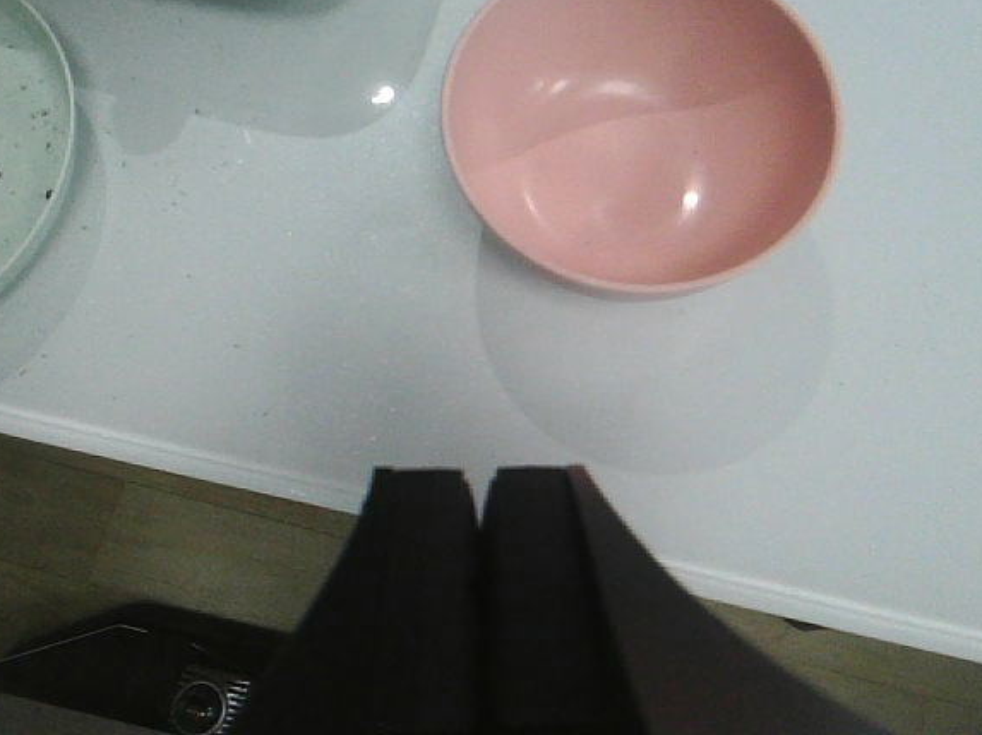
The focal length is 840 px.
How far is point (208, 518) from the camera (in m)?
1.031
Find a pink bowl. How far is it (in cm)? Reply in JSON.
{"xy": [643, 117], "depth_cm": 33.4}
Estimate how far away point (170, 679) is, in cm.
88.4
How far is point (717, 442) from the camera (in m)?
0.309
